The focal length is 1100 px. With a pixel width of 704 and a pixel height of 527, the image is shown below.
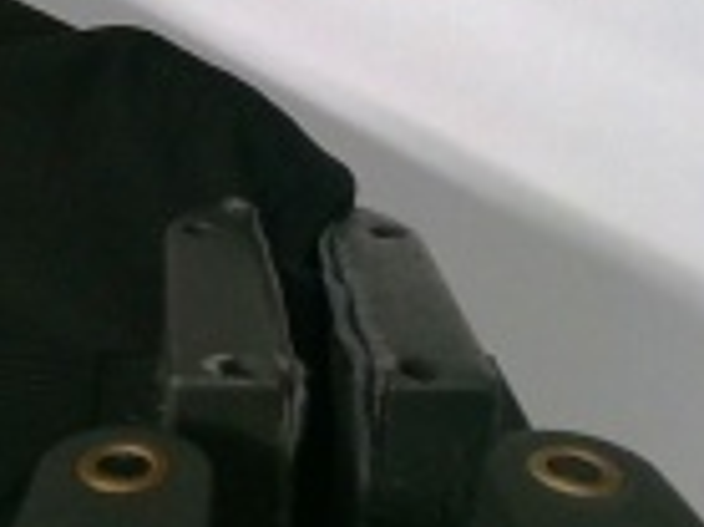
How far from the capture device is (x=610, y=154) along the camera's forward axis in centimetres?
17.8

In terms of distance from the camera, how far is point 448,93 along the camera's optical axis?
7.52 inches

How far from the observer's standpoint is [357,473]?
80 mm

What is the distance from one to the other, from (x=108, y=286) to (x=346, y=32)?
71 mm

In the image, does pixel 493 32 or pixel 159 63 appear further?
pixel 493 32

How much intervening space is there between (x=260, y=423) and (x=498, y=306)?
9.7 centimetres

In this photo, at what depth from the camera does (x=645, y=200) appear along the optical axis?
0.173 metres

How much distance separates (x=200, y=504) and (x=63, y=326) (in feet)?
0.325

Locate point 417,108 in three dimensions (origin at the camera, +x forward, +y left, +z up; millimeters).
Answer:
(191, -11, 26)

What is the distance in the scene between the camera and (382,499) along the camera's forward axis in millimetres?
79

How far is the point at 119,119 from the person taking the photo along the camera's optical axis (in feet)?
0.550

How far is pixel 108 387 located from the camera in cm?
15.8

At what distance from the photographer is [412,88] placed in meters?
0.193

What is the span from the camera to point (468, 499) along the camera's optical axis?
7.3 centimetres

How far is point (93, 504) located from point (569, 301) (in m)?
0.113

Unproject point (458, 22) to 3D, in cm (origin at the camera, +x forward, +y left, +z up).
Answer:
(19.7, -1.8, 4.2)

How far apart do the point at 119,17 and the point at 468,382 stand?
164mm

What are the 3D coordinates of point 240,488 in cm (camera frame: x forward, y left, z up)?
(8.0, 0.8, -1.6)

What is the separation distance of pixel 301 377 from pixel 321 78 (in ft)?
0.416
